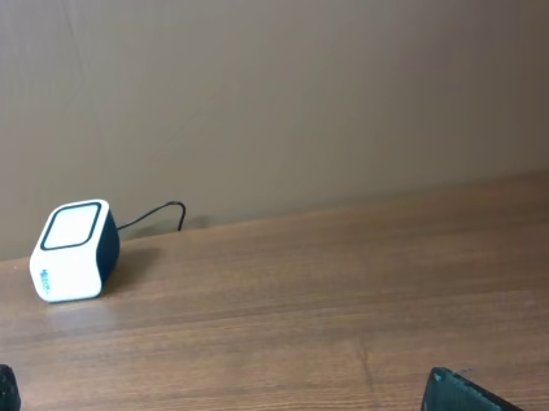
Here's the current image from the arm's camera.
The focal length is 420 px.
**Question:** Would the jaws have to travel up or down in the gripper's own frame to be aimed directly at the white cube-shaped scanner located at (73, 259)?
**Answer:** The gripper should go down.

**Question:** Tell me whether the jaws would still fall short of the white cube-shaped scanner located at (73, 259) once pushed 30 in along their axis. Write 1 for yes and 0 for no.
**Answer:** 0

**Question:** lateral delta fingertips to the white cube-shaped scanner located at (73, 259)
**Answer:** Estimate: 17.8 cm to the left.

